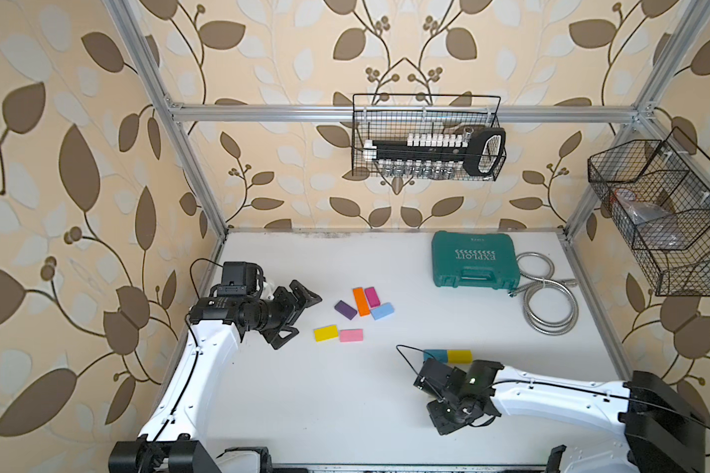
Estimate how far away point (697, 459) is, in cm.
42.6
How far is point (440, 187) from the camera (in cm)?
113.2
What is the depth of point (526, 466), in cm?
77.9
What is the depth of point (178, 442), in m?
0.41
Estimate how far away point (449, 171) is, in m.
0.90
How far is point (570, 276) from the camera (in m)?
1.12
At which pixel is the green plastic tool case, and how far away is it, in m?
(459, 259), 1.086 m
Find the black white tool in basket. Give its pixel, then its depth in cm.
(421, 156), 86.0 cm
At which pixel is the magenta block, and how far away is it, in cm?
(374, 300), 104.8 cm
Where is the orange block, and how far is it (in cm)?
(359, 292), 106.6 cm
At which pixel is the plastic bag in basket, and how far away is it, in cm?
(658, 224), 70.6 cm
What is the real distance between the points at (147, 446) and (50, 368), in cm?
37.6
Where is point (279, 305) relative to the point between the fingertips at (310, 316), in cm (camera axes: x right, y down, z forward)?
-4.5, -3.4, -9.1
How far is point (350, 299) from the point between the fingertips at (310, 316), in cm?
25.9
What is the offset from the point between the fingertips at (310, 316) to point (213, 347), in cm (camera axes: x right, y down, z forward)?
-8.2, 0.3, -30.0
